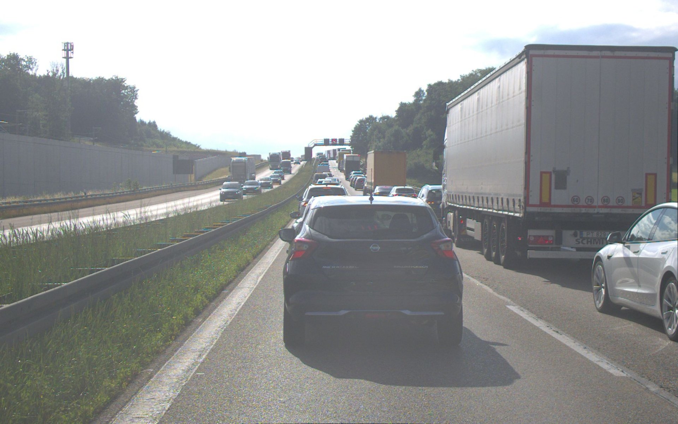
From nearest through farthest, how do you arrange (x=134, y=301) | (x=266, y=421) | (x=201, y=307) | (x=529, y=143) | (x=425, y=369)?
(x=266, y=421) < (x=425, y=369) < (x=134, y=301) < (x=201, y=307) < (x=529, y=143)

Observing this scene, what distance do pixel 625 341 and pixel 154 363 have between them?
4.92 m

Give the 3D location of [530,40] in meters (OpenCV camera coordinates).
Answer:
(3.27, -2.80, 20.37)

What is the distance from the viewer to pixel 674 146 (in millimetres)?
20718

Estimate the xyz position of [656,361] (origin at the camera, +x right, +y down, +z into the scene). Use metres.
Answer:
(2.90, 1.38, 10.97)

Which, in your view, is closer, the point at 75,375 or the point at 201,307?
the point at 75,375

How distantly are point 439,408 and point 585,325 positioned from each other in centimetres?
578

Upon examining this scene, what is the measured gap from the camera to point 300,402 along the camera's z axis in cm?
867

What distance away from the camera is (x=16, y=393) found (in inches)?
287

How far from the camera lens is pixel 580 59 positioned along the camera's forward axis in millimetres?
20765

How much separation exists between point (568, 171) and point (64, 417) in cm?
1449

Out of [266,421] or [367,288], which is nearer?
[266,421]

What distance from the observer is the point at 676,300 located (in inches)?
495

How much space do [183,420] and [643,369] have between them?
440cm

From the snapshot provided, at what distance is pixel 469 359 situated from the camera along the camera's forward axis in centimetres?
1103

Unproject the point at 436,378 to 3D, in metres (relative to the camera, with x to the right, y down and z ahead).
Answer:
(0.83, 1.40, 9.98)

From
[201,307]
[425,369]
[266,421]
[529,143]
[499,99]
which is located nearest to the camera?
[266,421]

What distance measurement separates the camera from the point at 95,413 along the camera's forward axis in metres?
7.92

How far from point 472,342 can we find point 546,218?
9581 millimetres

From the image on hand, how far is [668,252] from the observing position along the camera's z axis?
12838mm

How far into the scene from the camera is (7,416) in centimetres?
664

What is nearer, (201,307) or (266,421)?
(266,421)

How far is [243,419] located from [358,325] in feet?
12.5
